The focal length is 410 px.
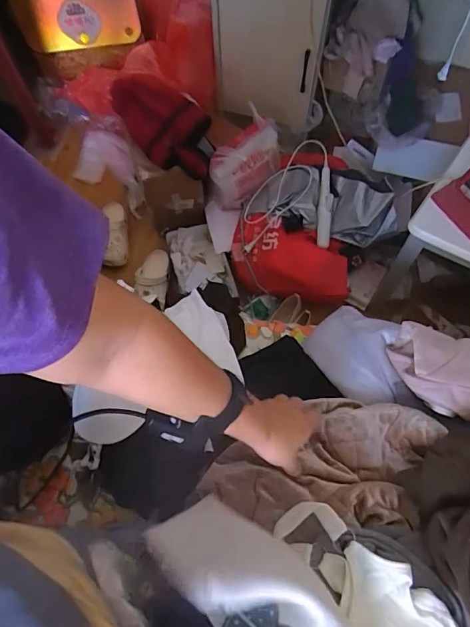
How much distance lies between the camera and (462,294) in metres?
1.188

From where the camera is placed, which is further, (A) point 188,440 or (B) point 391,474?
(B) point 391,474

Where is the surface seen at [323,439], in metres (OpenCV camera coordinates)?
(0.124, 0.177, 0.581)

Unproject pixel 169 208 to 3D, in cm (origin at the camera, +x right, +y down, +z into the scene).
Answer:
(-19.8, -31.8, 125.0)

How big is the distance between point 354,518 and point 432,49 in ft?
4.285

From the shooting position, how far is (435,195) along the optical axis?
88.9 cm

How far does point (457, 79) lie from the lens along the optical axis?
1.300m

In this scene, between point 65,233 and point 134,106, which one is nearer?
point 65,233

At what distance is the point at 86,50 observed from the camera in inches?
59.49

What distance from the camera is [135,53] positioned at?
1425 millimetres

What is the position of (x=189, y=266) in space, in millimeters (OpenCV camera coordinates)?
(-142, -146, 1293)

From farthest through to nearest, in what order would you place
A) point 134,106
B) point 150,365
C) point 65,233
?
point 134,106, point 150,365, point 65,233

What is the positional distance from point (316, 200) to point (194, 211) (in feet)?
1.239

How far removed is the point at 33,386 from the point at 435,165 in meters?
1.297

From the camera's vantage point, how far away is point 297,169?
122.9 centimetres

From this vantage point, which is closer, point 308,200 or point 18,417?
point 18,417

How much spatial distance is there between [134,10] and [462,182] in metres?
1.230

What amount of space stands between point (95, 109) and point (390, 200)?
1.049 meters

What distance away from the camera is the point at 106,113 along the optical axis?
4.821ft

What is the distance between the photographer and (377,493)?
521 mm

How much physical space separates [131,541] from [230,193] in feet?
3.134

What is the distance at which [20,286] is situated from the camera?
20.8 centimetres

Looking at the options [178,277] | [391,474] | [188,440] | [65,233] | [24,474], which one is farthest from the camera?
[178,277]
